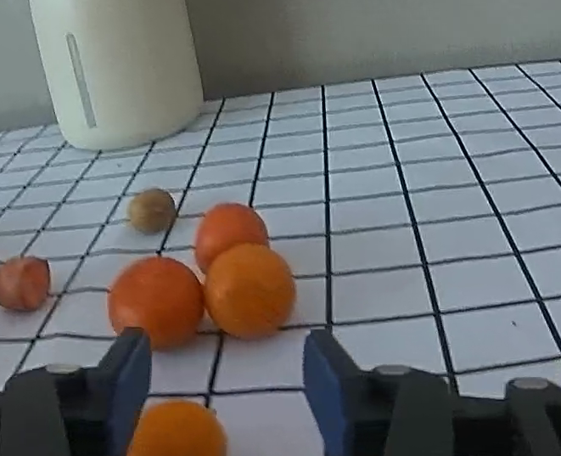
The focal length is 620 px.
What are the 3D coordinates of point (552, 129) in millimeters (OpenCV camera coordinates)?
(193, -67, 417)

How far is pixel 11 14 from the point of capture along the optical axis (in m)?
0.593

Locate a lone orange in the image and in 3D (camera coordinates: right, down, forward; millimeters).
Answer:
[173,453], at (-32, 69, 184)

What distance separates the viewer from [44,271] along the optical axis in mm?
316

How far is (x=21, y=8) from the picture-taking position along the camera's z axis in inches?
23.25

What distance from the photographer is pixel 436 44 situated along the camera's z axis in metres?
0.584

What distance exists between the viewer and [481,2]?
562 millimetres

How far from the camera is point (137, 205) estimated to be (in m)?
0.362

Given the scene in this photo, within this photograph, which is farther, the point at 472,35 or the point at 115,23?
the point at 472,35

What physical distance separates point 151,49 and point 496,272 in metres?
0.327

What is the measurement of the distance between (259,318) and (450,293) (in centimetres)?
8.7

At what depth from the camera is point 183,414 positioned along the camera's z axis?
7.63 inches

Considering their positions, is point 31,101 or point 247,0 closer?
point 247,0

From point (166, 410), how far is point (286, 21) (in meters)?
0.467

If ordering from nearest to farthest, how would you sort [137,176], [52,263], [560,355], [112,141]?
[560,355]
[52,263]
[137,176]
[112,141]

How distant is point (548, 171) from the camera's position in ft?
1.193

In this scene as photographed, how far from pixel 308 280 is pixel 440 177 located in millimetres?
126

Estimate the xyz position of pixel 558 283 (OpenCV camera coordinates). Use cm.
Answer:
(12.6, 2.6, 26.7)
